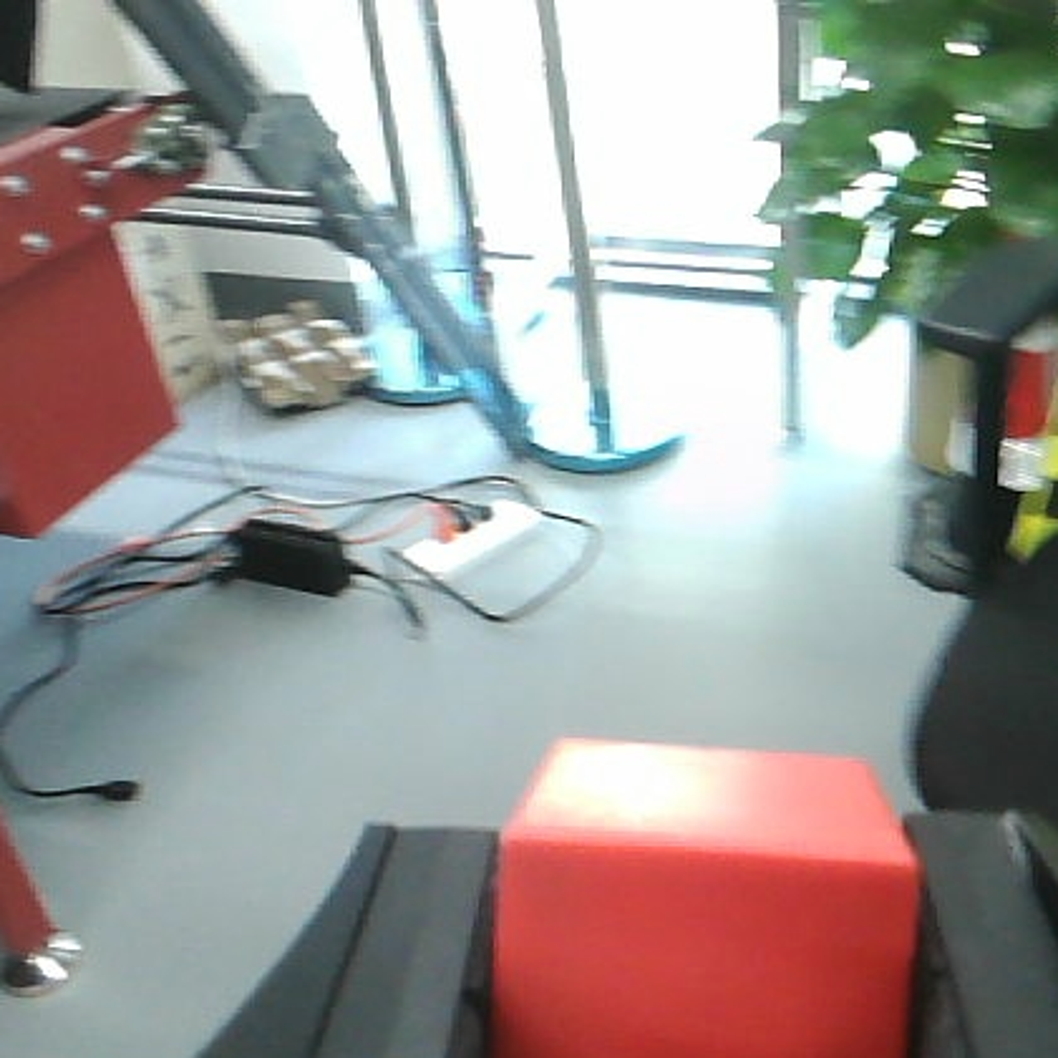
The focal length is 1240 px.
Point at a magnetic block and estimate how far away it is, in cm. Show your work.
Location: (704, 930)
Edge pixels: (494, 973), (907, 982)
Size in the image = sqrt((907 - 494)^2 + (982 - 973)^2) = 413 px
True size: about 3.1 cm
Distance from the camera = focal length * true size / size in the image = 1240 * 3.1 / 413 = 9.3 cm
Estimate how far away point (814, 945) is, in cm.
9.2
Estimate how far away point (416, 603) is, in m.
1.947
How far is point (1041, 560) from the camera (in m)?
1.047
